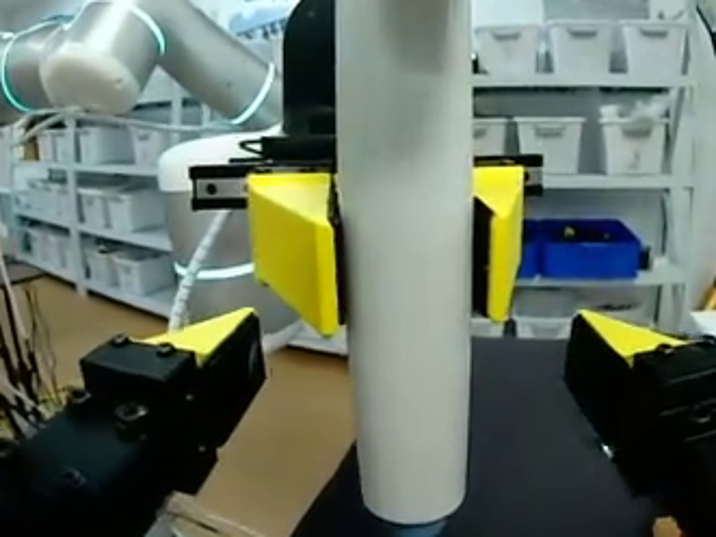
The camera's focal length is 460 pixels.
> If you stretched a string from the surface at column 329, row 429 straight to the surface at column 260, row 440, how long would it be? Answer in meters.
0.28 m
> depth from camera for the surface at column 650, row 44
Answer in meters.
1.41 m
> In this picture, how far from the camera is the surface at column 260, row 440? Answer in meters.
1.67 m
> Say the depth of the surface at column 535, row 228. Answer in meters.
2.11 m
